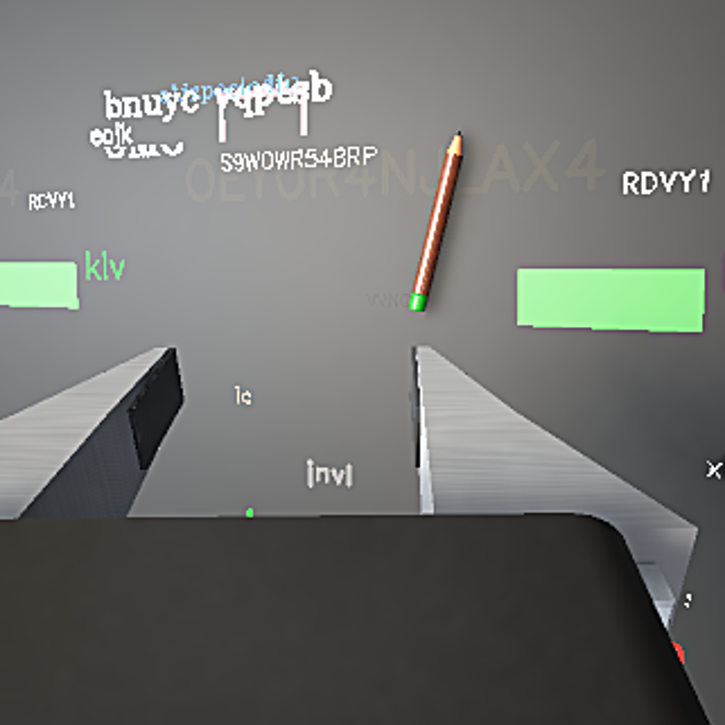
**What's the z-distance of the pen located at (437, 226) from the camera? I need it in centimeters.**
About 28.4 centimeters from the camera.

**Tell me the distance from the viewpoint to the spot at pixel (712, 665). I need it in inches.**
I'd estimate 11.0 inches.

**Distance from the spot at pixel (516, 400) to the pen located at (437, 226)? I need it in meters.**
They're about 0.093 meters apart.

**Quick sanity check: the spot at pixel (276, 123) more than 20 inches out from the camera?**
no

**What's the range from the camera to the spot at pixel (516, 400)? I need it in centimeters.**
The spot at pixel (516, 400) sits about 29.2 centimeters away.

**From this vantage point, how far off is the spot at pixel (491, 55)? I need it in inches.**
The camera is 10.6 inches from the spot at pixel (491, 55).

